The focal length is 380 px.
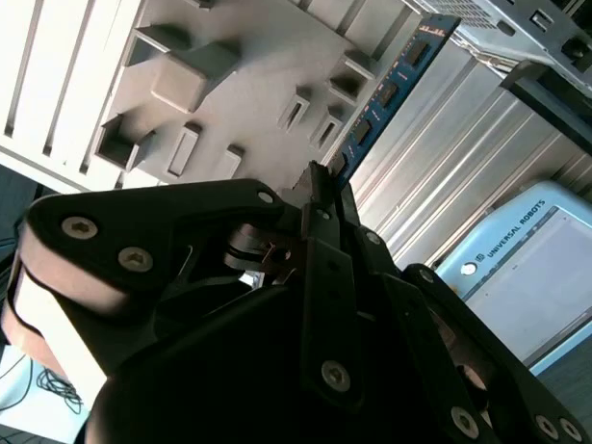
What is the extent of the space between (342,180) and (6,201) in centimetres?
161.0

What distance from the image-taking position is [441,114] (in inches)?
14.67

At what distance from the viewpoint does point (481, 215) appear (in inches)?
16.62

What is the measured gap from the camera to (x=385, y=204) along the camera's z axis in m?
0.425

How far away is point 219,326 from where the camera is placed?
0.073 meters

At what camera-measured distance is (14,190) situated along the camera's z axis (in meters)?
1.339

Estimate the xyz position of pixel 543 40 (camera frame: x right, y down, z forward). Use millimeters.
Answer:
(123, -90, 185)

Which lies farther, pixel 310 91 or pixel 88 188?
pixel 88 188

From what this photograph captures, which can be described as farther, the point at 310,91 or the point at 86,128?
the point at 86,128

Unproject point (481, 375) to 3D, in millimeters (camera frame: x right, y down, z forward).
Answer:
(49, 41, 101)

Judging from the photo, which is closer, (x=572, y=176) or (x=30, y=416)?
(x=572, y=176)

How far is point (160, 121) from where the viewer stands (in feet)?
1.241

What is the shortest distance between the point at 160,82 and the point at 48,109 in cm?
23.1

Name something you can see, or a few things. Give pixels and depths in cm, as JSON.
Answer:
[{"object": "stick", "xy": [388, 90], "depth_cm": 14.8}, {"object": "plate", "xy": [243, 79], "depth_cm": 35.6}]

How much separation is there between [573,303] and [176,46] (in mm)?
532

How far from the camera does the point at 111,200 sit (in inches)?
3.37

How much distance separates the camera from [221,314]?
0.077m

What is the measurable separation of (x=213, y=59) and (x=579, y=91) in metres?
0.241
